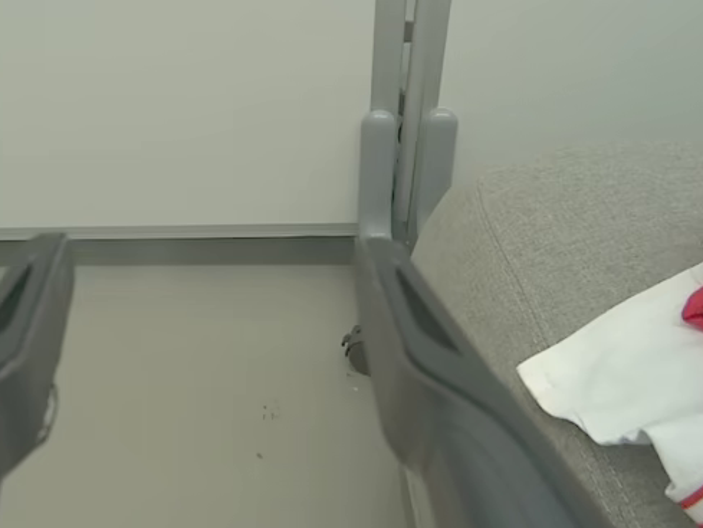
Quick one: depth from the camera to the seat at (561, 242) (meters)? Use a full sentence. Along the camera's viewing axis, the seat at (561, 242) is 0.456 meters out.
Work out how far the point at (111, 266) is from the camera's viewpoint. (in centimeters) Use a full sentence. The distance between the lens and the point at (111, 266) is 95.4 centimeters.
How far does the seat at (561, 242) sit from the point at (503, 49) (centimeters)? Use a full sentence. The distance separating the point at (503, 49) and the seat at (561, 242) is roughly 41.9 centimeters.
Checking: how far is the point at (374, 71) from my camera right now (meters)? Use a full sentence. The camera is separated from the point at (374, 71) by 0.810 meters.
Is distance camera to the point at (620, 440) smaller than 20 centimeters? no
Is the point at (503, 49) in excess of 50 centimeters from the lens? yes
